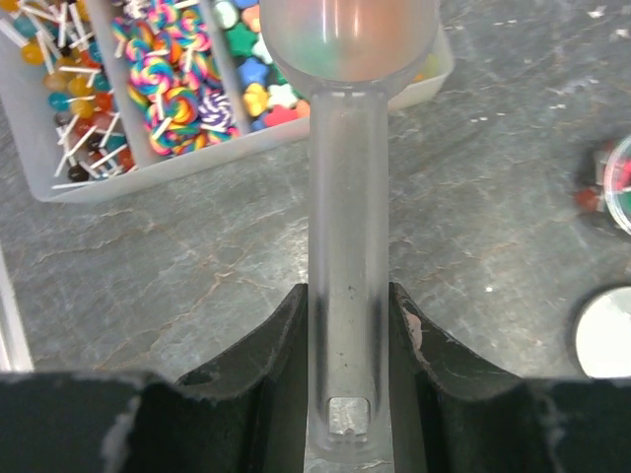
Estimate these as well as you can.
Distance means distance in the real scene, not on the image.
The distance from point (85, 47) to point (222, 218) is 6 in.
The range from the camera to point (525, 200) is 12 in.
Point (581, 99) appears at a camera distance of 12 in.
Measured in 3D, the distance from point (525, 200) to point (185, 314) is 11 in.
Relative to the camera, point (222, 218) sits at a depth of 13 in.
